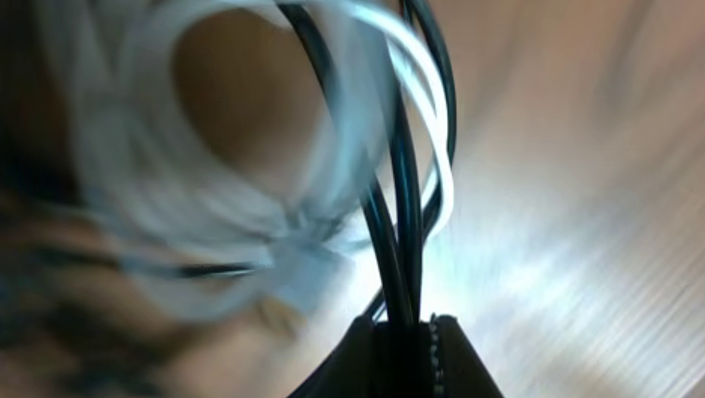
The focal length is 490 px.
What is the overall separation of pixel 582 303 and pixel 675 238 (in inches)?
1.95

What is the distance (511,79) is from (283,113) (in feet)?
0.262

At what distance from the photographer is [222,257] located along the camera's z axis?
0.169 meters

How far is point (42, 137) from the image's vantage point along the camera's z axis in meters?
0.153

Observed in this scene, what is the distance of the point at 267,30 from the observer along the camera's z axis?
0.152 metres

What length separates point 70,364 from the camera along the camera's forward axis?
6.78 inches

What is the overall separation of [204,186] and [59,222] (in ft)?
0.143

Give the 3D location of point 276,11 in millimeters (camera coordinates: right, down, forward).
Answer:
(-23, -58, 151)

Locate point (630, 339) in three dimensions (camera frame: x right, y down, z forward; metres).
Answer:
(0.121, 0.062, 0.204)

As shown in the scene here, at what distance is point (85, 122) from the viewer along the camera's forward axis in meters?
0.153

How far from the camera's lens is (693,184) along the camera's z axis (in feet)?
0.618

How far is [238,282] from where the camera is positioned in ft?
0.565

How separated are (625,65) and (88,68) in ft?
0.595

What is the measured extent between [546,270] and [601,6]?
10.2 cm

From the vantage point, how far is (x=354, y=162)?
165 millimetres

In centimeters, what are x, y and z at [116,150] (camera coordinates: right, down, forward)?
(-7.1, -1.5, 15.6)

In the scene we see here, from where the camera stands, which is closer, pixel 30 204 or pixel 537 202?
pixel 30 204

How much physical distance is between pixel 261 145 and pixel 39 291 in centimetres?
8.2

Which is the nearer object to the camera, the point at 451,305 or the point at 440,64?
the point at 440,64

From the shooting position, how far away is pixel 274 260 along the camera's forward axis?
17.2cm

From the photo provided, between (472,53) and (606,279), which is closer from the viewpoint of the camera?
(472,53)
